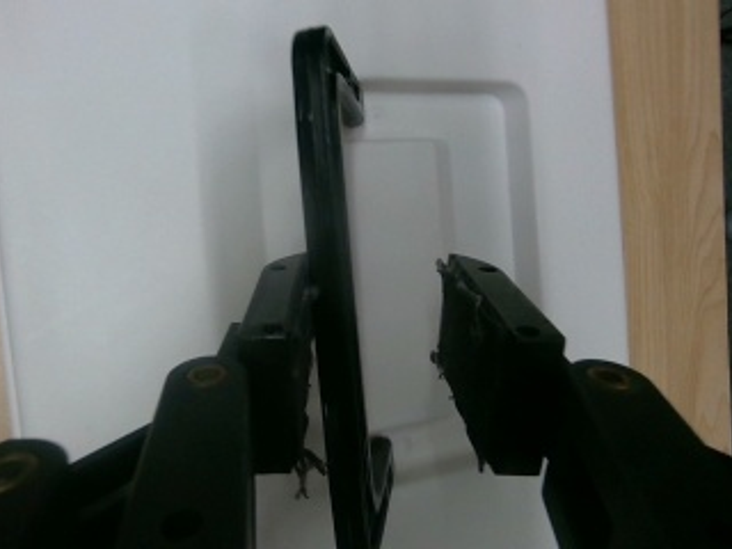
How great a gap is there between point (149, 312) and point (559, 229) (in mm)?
120

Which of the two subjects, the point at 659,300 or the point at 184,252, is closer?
the point at 184,252

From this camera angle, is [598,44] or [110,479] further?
[598,44]

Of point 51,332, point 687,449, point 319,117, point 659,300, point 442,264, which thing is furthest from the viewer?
point 659,300

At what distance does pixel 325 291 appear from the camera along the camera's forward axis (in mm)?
84

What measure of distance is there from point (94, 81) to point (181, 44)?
0.88 inches

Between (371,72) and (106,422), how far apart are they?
11.2 cm

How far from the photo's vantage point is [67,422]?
111mm

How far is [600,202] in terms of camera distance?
6.39 inches

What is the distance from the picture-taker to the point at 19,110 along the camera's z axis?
0.353 feet

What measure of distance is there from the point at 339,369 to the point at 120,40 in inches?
3.74

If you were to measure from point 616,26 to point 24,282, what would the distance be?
377 mm

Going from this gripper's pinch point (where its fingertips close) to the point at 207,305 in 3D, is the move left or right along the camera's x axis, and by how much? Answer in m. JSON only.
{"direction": "left", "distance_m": 0.040}

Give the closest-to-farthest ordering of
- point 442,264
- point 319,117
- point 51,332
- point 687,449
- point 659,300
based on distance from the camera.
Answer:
point 687,449 < point 319,117 < point 51,332 < point 442,264 < point 659,300

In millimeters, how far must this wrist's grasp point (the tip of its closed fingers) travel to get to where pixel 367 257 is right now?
26

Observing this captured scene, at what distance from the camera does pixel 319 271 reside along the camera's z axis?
0.276ft

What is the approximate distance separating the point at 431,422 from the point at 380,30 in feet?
0.36

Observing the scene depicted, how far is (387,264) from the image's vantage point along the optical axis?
0.454 ft

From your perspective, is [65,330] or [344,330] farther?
[65,330]

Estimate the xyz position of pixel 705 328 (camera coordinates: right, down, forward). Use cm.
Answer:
(25.0, 4.0, 38.6)

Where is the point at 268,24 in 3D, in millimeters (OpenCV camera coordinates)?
(-25, -64, 125)

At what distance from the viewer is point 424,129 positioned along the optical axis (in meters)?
0.14

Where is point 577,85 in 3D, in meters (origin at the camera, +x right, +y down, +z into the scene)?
(0.065, -0.059, 0.159)

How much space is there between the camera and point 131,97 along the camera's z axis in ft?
0.38

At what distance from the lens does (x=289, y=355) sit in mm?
72

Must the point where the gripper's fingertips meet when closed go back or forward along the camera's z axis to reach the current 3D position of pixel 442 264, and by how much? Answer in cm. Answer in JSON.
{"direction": "forward", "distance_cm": 3.0}

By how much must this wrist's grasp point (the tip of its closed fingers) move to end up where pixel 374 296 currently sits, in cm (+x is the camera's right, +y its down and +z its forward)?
(0.2, 0.0, 2.4)
